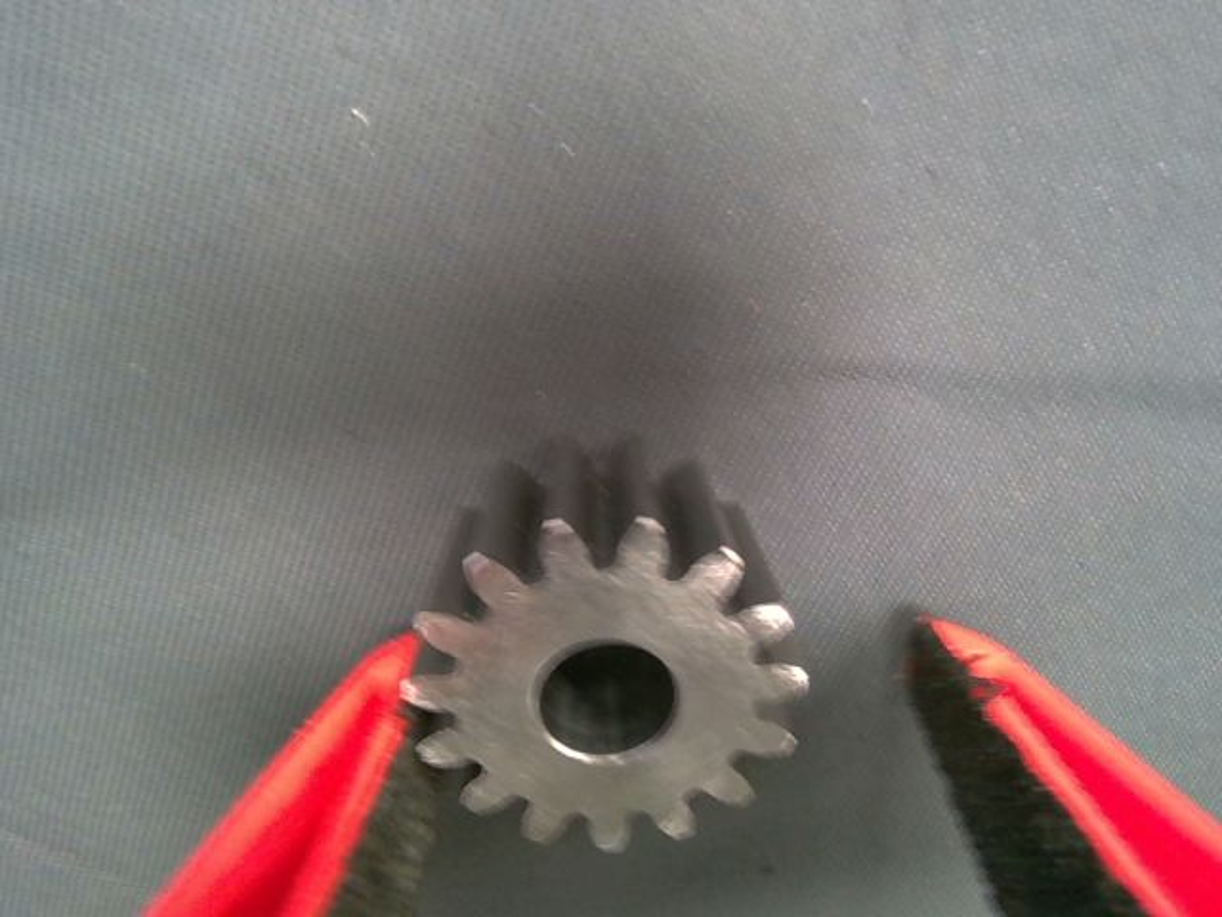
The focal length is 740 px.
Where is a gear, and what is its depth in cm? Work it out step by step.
Position in the image: (604, 692)
Edge pixels: (405, 683), (806, 683)
Size in the image = 806 - 405 = 401 px
Real size ≈ 4.1 cm
Distance = focal length · real size / size in the image = 740 · 4.1 / 401 = 7.6 cm
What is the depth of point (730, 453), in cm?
8.9
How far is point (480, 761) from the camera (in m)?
0.077
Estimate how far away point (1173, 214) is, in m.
0.080
